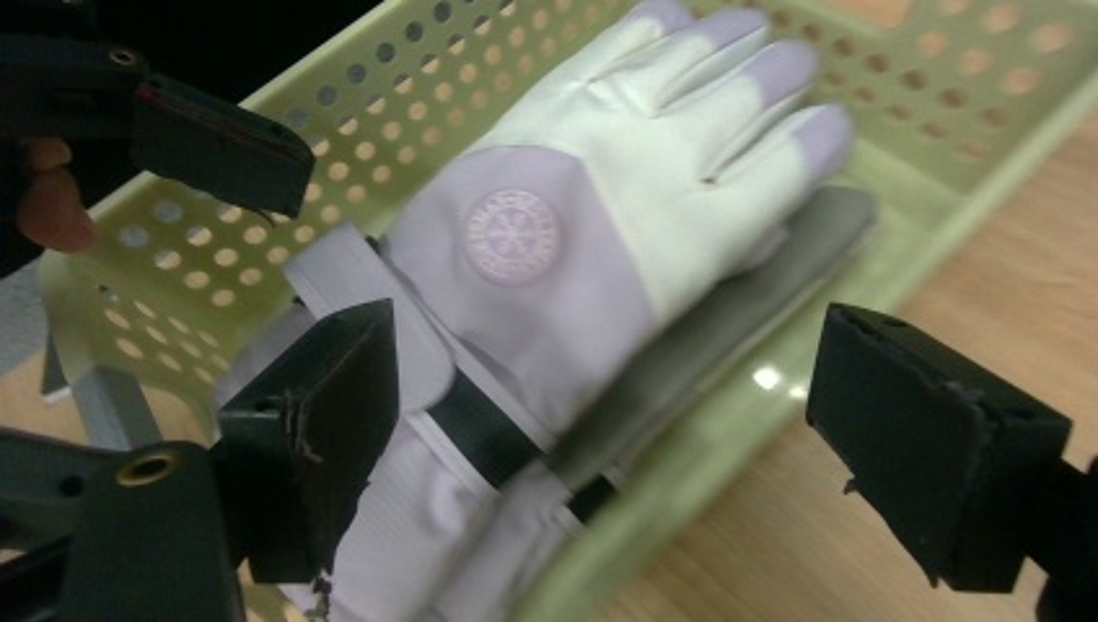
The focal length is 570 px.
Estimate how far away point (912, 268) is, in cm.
13.0
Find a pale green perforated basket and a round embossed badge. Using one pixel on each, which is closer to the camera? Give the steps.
Pale green perforated basket: at (967, 84), depth ≈ 19.4 cm
Round embossed badge: at (514, 229), depth ≈ 17.1 cm
Comparison: 17.1 < 19.4
Closer to the camera: round embossed badge
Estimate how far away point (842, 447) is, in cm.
8.9
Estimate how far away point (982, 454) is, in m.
0.064
